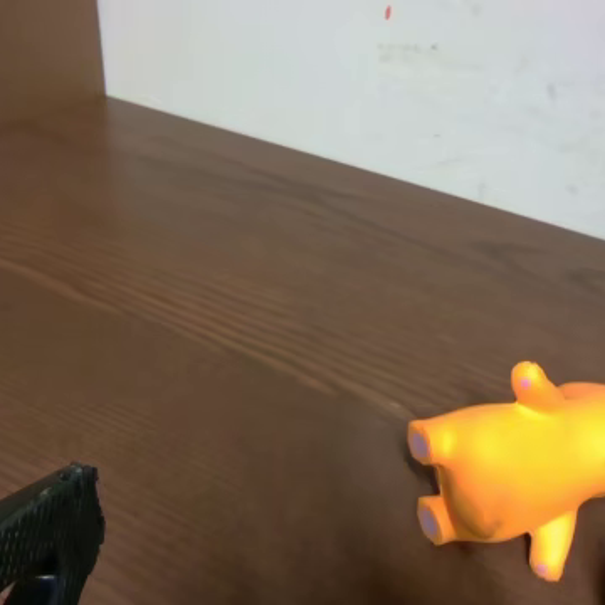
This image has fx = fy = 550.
Along where the gripper points, the separation between its tips and the orange toy is 12.0 centimeters.
I need to move sideways to line up with the orange toy, and the move is 8.2 centimeters right.
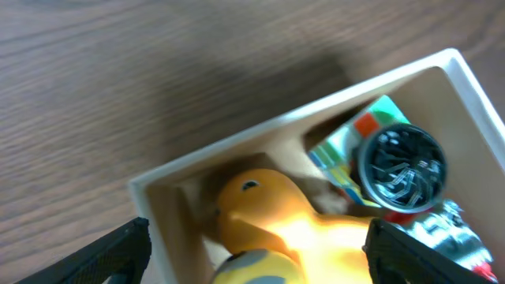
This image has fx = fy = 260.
Along where the gripper points, the separation between its tips and the orange toy is 4.6 centimeters.
I need to move sideways to line up with the orange toy, and the move is 1.1 centimeters right.
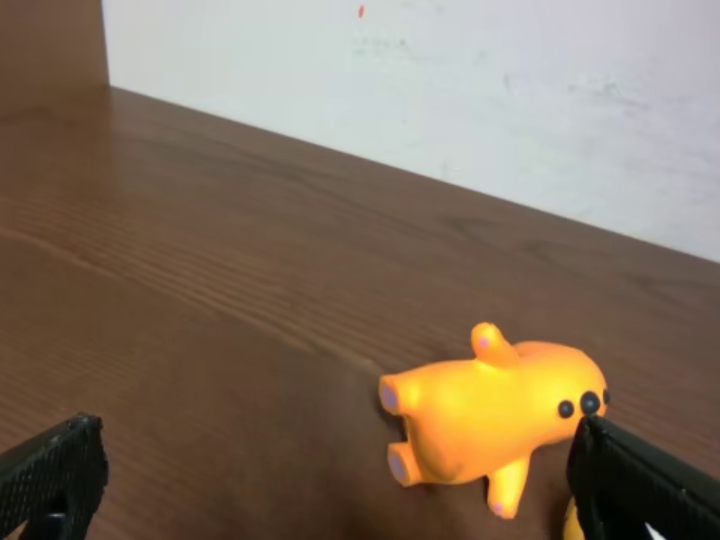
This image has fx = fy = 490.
Along where the gripper points, the separation between its tips and the orange toy is 12.0 centimeters.
I need to move sideways to line up with the orange toy, and the move is 8.2 centimeters right.
